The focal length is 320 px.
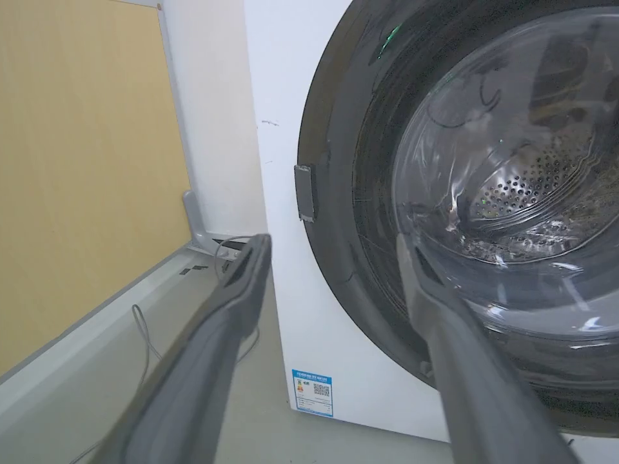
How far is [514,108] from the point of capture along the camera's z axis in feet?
0.968

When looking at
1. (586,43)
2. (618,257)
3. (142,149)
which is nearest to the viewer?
(586,43)

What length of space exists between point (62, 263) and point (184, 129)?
0.490 meters

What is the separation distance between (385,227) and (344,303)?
0.106 m

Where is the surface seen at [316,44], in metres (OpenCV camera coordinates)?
(0.006, -0.178, 0.292)

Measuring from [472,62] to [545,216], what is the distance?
0.668ft

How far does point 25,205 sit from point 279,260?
57.1 centimetres

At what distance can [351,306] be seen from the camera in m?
0.383

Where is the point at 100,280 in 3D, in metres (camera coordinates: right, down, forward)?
(-0.517, 0.119, 0.823)

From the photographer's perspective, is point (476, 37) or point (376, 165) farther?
point (376, 165)

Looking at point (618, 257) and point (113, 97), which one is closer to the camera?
point (618, 257)

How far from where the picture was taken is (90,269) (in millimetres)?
794

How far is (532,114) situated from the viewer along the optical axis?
11.59 inches

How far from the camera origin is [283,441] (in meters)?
0.563

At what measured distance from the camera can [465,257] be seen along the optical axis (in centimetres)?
38.9

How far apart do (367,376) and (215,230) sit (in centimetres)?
82.6

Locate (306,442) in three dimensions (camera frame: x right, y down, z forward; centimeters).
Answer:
(-0.5, 37.0, 55.5)

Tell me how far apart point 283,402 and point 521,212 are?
54.6 cm

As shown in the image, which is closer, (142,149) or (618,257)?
(618,257)

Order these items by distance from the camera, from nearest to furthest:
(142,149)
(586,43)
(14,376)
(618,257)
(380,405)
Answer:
(586,43) < (618,257) < (380,405) < (14,376) < (142,149)

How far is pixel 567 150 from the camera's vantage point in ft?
0.992

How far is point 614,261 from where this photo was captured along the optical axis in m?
0.315

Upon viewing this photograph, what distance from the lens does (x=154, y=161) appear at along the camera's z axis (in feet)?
2.989
